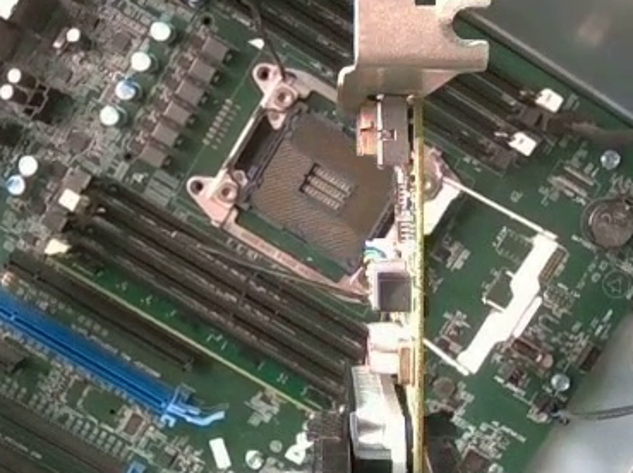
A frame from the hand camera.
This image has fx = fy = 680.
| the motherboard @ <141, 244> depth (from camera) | 29.3 cm. |
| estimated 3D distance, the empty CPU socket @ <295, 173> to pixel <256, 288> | 5.2 cm. |
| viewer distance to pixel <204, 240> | 29.2 cm. |
